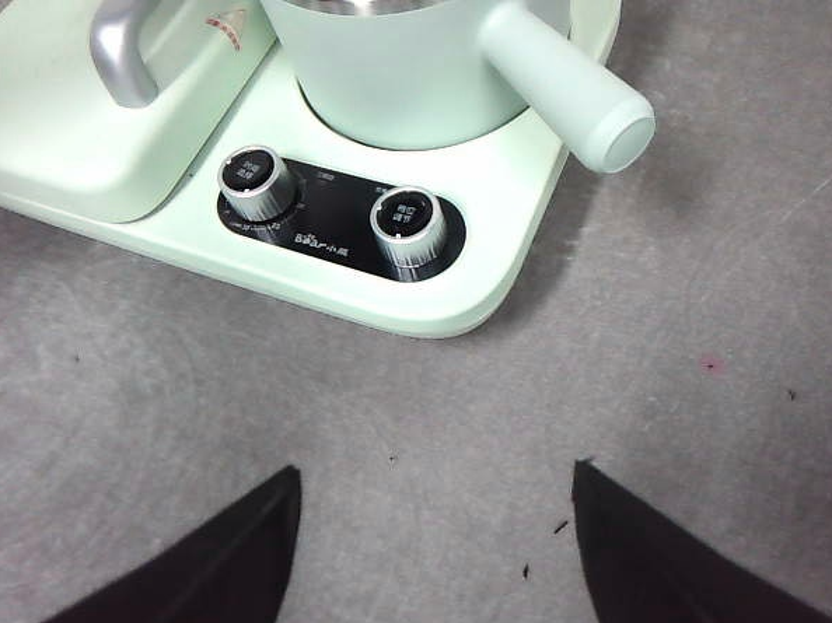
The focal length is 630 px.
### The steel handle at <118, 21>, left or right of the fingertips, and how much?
15.0 cm left, roughly.

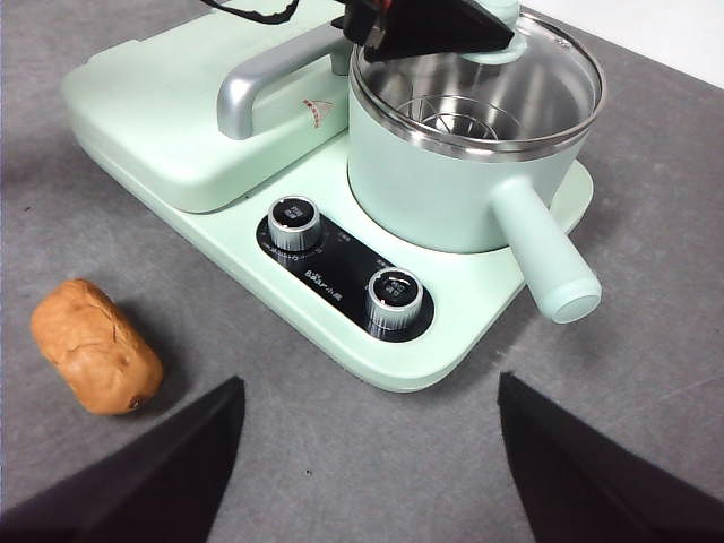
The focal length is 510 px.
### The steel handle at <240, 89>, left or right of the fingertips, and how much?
8.5 cm left, roughly.

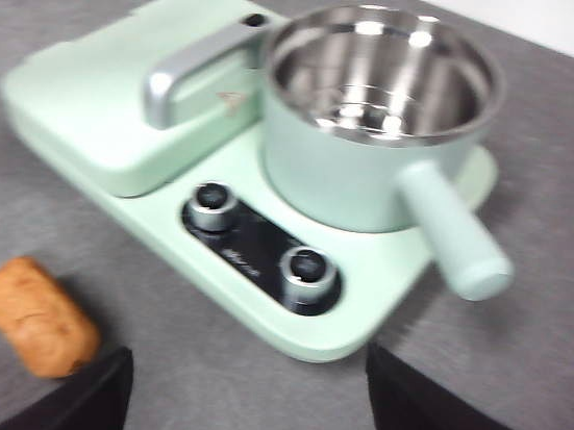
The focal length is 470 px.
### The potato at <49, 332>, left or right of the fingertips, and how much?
12.7 cm left, roughly.

